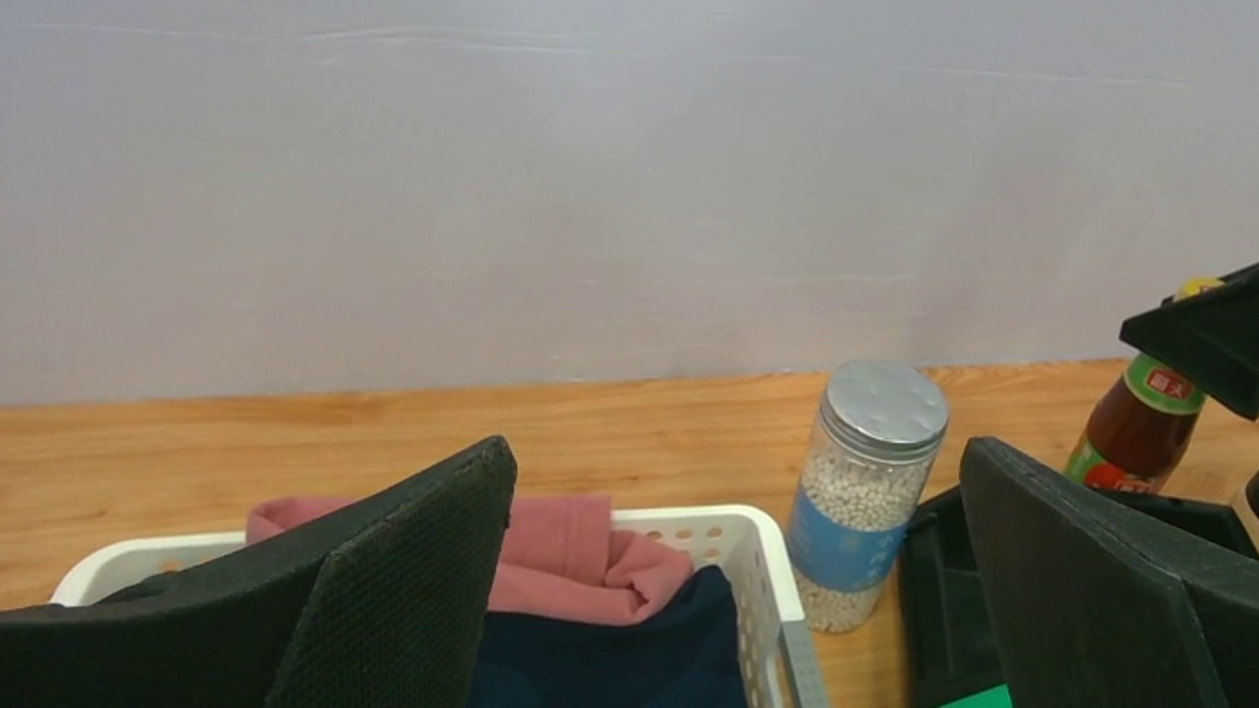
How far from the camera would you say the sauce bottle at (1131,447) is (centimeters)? About 42 cm.
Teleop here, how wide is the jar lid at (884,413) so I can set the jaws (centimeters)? About 6 cm.
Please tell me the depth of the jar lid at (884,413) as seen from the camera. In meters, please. About 0.34 m.
